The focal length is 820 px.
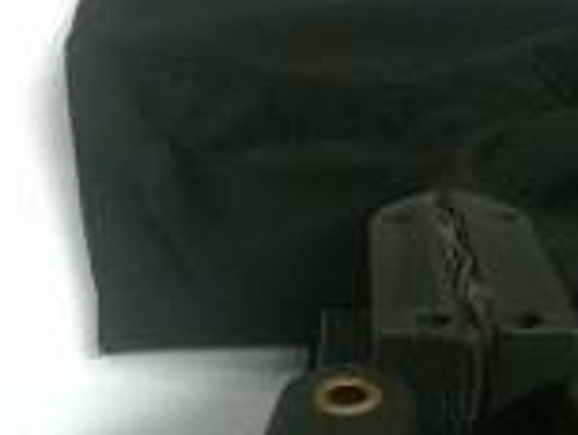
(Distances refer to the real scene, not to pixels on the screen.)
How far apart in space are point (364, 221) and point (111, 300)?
74 millimetres

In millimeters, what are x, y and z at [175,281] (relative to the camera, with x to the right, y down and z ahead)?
(-29, 17, 217)

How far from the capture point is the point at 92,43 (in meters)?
0.261

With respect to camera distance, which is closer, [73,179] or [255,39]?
[73,179]

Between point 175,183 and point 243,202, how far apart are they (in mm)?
20

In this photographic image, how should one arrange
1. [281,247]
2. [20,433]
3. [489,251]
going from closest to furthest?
[489,251], [20,433], [281,247]

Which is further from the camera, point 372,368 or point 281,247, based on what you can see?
point 281,247

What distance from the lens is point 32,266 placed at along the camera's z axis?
0.223 m

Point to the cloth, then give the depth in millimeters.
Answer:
(474, 92), 280 millimeters

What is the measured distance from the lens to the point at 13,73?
0.270 m

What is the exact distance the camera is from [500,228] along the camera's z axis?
0.352 feet

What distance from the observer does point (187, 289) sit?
0.217 metres

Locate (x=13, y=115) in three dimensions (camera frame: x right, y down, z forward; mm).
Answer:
(-83, -31, 259)

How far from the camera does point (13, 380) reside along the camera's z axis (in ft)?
0.661

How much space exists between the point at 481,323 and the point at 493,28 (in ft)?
0.818

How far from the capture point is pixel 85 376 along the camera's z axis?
0.669ft

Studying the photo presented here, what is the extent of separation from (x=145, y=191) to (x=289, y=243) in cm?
4.2

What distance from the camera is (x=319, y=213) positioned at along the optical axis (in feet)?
0.779
